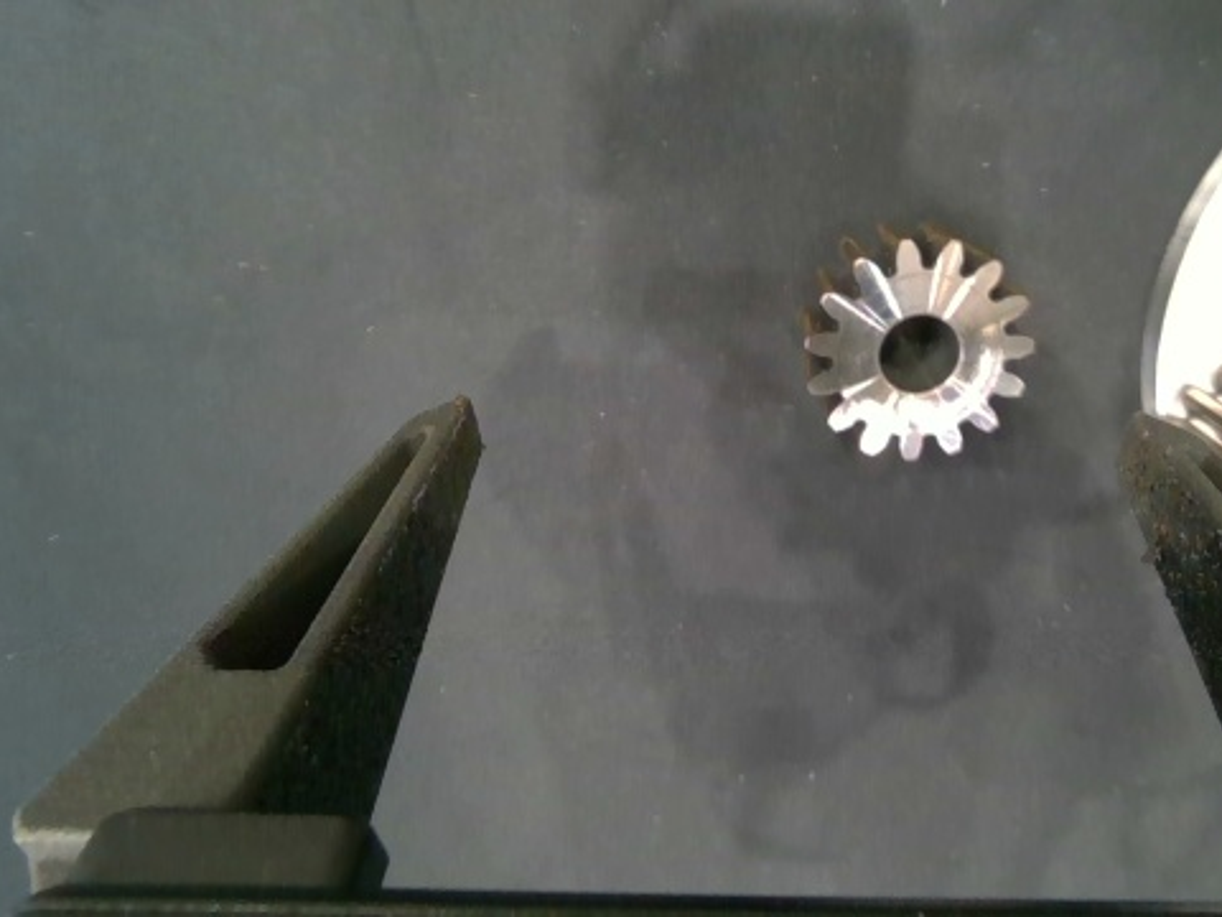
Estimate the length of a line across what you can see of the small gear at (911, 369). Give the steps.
Physical size ≈ 3.9 cm
Edge pixels: (887, 444), (955, 241)
Size in pixels = √((955 − 887)² + (444 − 241)²) = 214 px
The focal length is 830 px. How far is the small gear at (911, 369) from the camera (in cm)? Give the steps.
Distance = focal length × physical size / size in pixels = 830 × 3.9 / 214 = 15.1 cm
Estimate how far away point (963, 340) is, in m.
0.151
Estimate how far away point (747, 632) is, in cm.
20.5
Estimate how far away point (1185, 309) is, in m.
0.167
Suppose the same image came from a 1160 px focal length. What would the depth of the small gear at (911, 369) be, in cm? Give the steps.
Distance = focal length × physical size / size in pixels = 1160 × 3.9 / 214 = 21.1 cm
